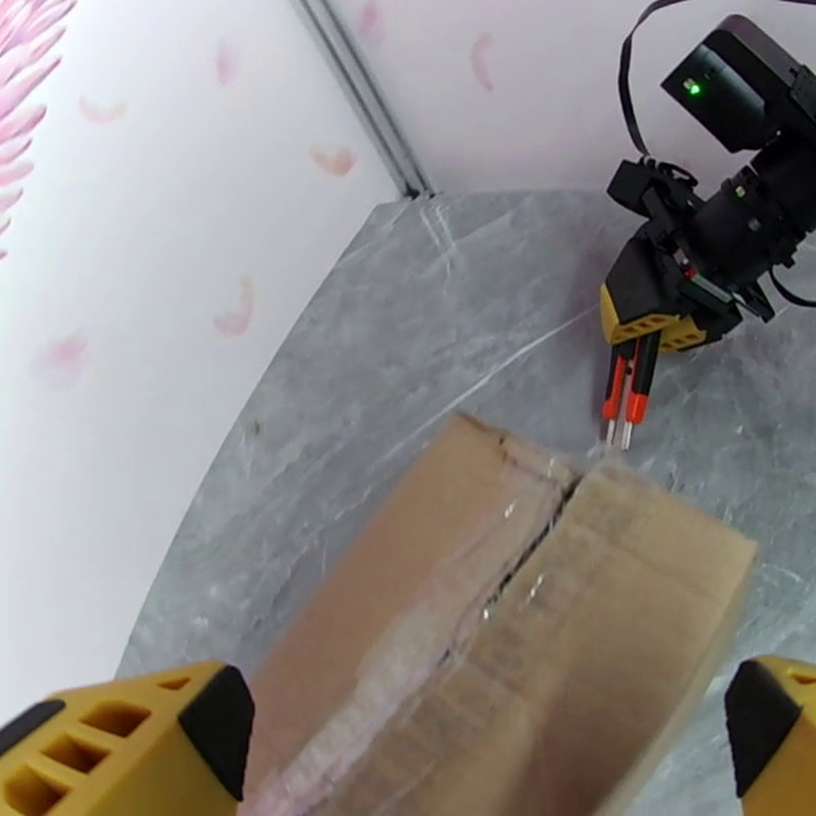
(1) Suppose someone pokes the cardboard box at (533, 604) so it slides left in the picture; does it go toward the centre or away from the centre of the frame?
a) away from the centre b) toward the centre
Solution: b
(2) Which word, right or left, makes 'the orange-handled cutter at (627, 389) is not to the ___ of the gripper' false from the camera's view?
a) left b) right
Solution: b
